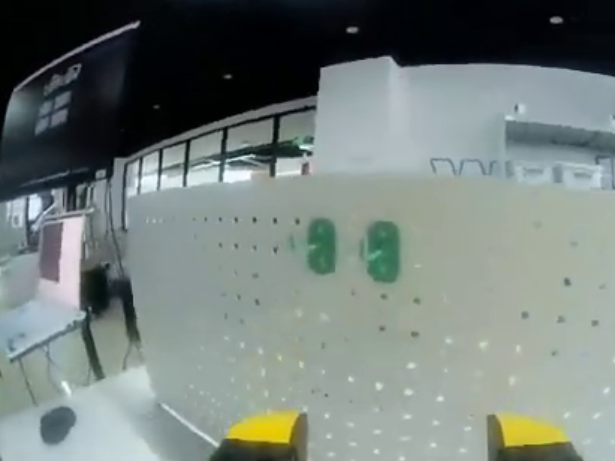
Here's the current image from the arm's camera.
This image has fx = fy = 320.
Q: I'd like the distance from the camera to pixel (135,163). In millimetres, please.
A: From the viewpoint of this photo, pixel (135,163) is 6382 millimetres away.
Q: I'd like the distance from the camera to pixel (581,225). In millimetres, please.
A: From the viewpoint of this photo, pixel (581,225) is 141 millimetres away.
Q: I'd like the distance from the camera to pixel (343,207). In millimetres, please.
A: From the viewpoint of this photo, pixel (343,207) is 236 millimetres away.
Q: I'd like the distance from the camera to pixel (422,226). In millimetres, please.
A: From the viewpoint of this photo, pixel (422,226) is 202 millimetres away.
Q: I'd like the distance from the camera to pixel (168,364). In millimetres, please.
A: From the viewpoint of this photo, pixel (168,364) is 429 millimetres away.
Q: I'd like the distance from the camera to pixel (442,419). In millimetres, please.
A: From the viewpoint of this photo, pixel (442,419) is 196 millimetres away.
